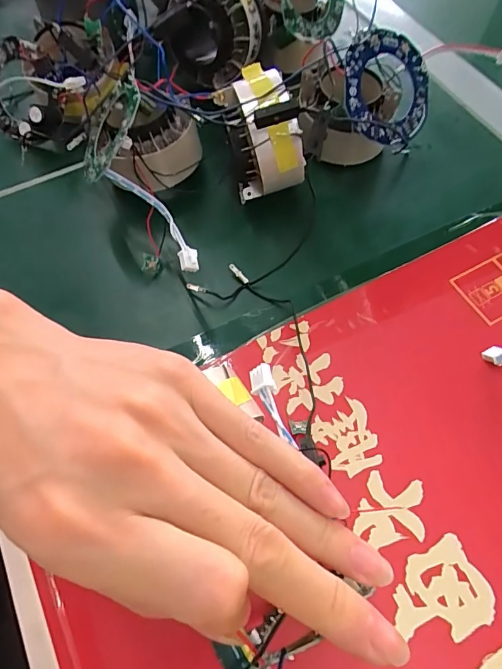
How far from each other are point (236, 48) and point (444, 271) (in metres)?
0.213

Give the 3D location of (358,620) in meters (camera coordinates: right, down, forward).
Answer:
(0.031, 0.083, 0.127)

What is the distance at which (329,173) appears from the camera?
0.312m

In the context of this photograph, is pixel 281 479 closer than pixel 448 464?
Yes

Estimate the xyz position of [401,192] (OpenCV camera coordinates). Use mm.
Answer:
(105, -99, 302)

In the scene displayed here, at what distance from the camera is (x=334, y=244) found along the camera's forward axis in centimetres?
27.9

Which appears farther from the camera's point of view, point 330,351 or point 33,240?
point 33,240

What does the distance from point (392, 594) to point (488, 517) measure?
0.197 ft

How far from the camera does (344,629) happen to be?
0.410 ft

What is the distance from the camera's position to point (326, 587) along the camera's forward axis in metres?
0.127

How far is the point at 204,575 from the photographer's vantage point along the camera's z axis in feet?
0.354

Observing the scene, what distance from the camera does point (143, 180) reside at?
10.25 inches

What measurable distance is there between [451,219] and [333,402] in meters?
0.155

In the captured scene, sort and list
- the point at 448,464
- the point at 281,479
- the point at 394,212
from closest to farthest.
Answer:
1. the point at 281,479
2. the point at 448,464
3. the point at 394,212

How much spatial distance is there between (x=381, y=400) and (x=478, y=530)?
0.244ft

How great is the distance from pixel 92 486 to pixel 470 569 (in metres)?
0.178

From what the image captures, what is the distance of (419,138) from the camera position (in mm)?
318

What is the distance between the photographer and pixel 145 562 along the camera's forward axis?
0.355 feet

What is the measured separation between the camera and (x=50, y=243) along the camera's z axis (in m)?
0.301

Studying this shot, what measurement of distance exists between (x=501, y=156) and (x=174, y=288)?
25.5 centimetres

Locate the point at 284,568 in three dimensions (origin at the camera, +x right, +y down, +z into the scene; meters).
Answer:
(0.010, 0.067, 0.124)

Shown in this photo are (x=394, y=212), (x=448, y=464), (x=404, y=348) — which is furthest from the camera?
(x=394, y=212)

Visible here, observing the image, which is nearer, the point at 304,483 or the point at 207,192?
the point at 304,483
